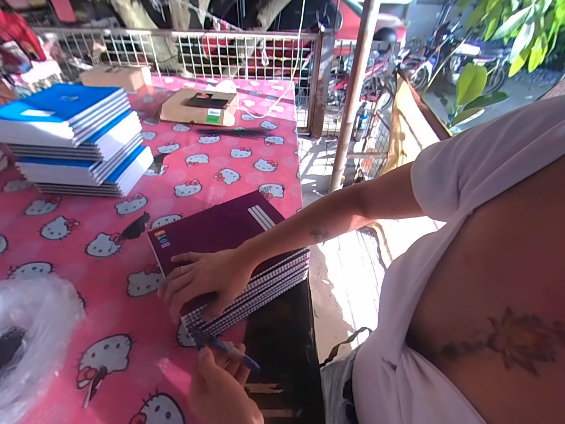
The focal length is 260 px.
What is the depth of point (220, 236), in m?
0.47
